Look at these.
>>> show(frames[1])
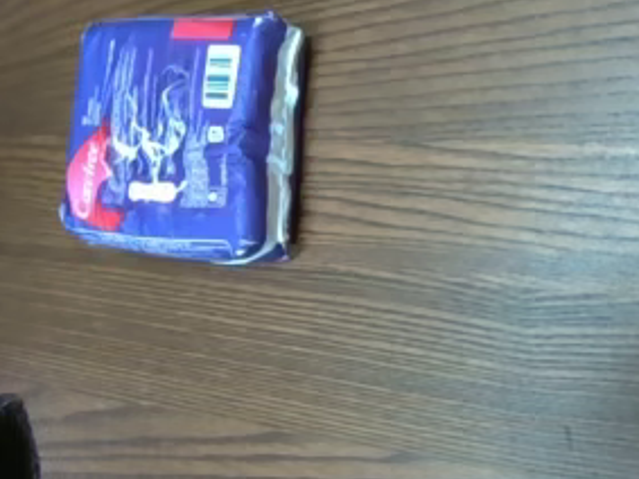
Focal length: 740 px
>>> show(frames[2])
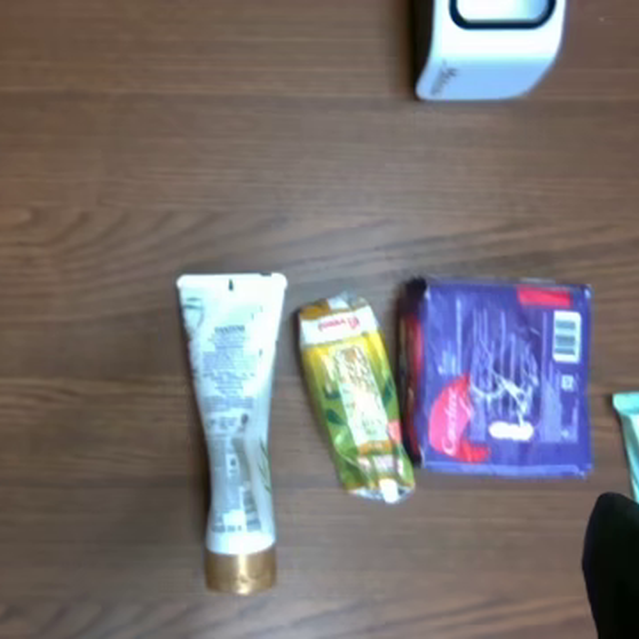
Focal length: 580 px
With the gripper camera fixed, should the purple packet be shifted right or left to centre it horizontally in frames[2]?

Left

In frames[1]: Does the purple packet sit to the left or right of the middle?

Left

